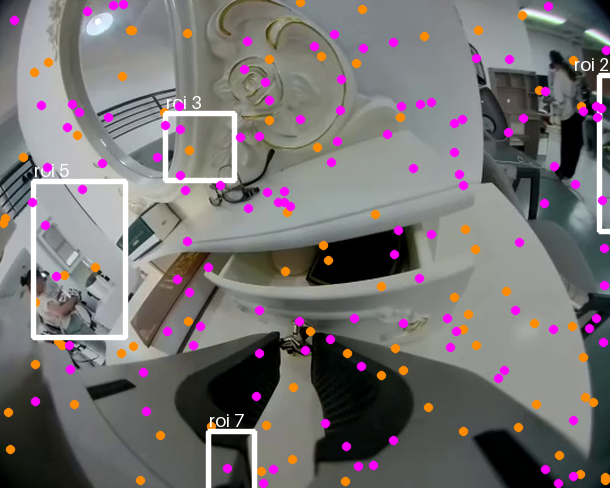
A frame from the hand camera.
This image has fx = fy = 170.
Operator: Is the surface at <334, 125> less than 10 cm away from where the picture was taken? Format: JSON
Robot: {"estimate": false}
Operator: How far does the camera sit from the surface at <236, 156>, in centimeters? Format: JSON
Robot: {"estimate_cm": 20.9}
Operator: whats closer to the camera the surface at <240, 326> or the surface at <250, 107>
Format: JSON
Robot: {"estimate": "surface at <250, 107>"}
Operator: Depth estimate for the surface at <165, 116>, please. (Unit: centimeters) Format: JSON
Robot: {"estimate_cm": 21.4}
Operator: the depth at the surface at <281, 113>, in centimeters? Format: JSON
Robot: {"estimate_cm": 15.4}
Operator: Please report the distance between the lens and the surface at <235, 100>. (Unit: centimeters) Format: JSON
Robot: {"estimate_cm": 15.2}
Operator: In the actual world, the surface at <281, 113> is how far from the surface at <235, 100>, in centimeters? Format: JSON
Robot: {"estimate_cm": 5.9}
